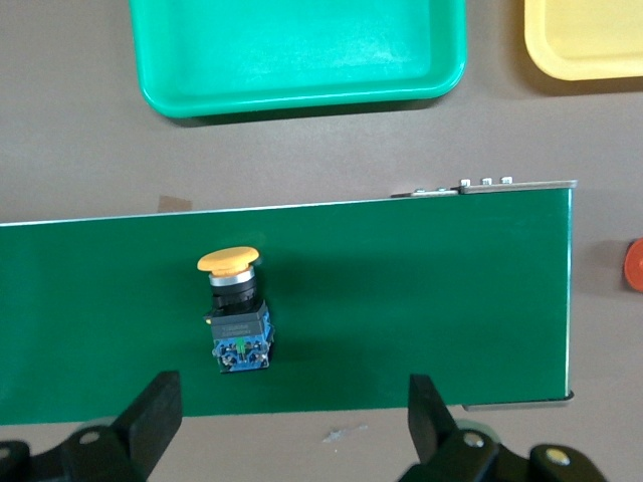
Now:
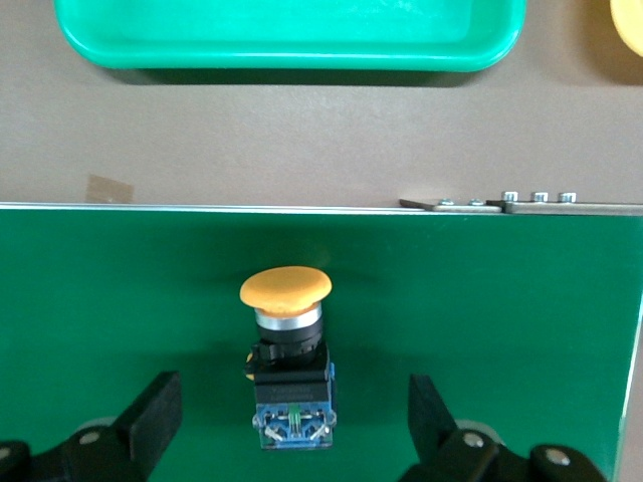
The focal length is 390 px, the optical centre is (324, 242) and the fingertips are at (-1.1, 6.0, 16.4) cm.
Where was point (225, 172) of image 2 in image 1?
[259, 185]
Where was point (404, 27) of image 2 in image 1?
[383, 70]
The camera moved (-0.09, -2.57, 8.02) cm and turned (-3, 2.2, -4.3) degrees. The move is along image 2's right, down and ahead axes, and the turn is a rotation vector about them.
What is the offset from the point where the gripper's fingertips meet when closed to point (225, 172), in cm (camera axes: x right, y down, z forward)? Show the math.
In image 1: (259, 185)
Lens distortion: small
Without the rotation = (259, 185) rotated by (3, -2.2, 4.3) degrees = (248, 158)
Parallax in x = 248 − 225 = 23 px
Pixels from centre = 248 − 324 = -76 px
Depth = (focal length × move right − pixels from centre × move ahead) / parallax = (390 × (-0.09) − (-76) × 8.02) / 23 = (-35.1 − (-609.52)) / 23 = 574.42 / 23 = 25.0 cm
Right of the camera = (x − centre x) × depth / focal length = (225 − 324) × 25.0 / 390 = -6.3 cm
Down from the camera = (y − centre y) × depth / focal length = (172 − 242) × 25.0 / 390 = -4.5 cm
From the fingertips = (right, down, depth) − fingertips = (-6.3, -4.5, 25.0) − (-1.1, 6.0, 16.4) = (-5.2, -10.5, 8.6) cm
Between the fingers? no
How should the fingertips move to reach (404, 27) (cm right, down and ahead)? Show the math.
In image 1: (383, 70)
Lens distortion: small
Without the rotation = (383, 70) rotated by (3, -2.2, 4.3) degrees = (383, 51)
Parallax in y = 51 − 27 = 24 px
Pixels from centre = 51 − 242 = -191 px
Depth = (focal length × move down − pixels from centre × move ahead) / parallax = (390 × (-2.57) − (-191) × 8.02) / 24 = (-1002.3 − (-1531.82)) / 24 = 529.52 / 24 = 22.1 cm
Right of the camera = (x − centre x) × depth / focal length = (404 − 324) × 22.1 / 390 = 4.5 cm
Down from the camera = (y − centre y) × depth / focal length = (27 − 242) × 22.1 / 390 = -12.2 cm
From the fingertips = (right, down, depth) − fingertips = (4.5, -12.2, 22.1) − (-1.1, 6.0, 16.4) = (5.6, -18.2, 5.7) cm
Between the fingers? no
